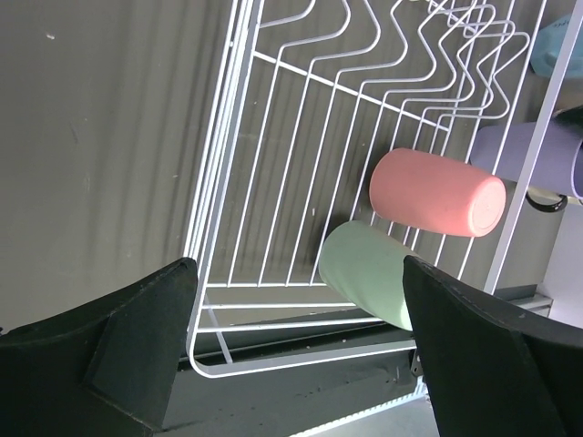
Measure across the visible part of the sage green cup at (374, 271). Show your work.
True span ≈ 6.9 cm
Endpoints: (358, 305), (391, 237)
Span in pixels = √((391 - 358)² + (305 - 237)²) = 76 px
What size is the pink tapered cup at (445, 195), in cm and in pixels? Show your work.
True span ≈ 12.1 cm
Endpoints: (371, 177), (503, 210)
Span in pixels = √((503 - 371)² + (210 - 177)²) = 136 px
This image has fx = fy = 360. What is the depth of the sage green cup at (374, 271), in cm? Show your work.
Depth = focal length · true span / span in pixels = 360 · 6.9 / 76 = 32.7 cm
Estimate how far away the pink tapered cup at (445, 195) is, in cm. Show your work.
Depth = focal length · true span / span in pixels = 360 · 12.1 / 136 = 32.0 cm
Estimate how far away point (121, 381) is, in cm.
8.9
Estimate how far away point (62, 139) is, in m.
0.241
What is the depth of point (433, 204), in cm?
30.7
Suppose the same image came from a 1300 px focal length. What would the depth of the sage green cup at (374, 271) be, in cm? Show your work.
Depth = focal length · true span / span in pixels = 1300 · 6.9 / 76 = 118.0 cm
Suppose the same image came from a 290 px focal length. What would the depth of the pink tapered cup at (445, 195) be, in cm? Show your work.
Depth = focal length · true span / span in pixels = 290 · 12.1 / 136 = 25.8 cm
